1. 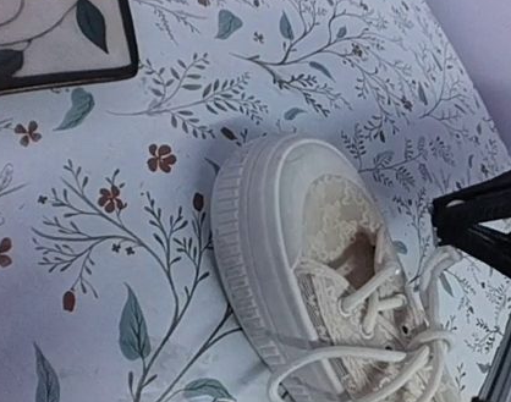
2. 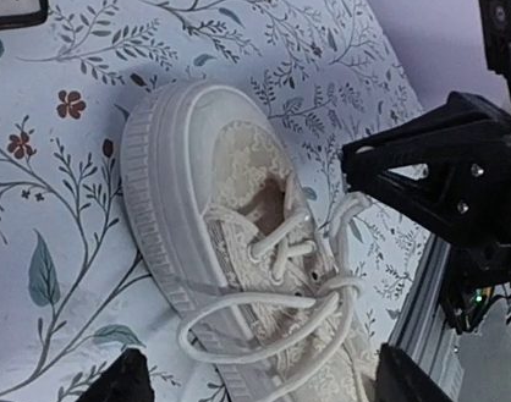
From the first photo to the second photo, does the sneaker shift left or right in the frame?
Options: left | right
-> left
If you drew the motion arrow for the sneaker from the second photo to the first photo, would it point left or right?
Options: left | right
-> right
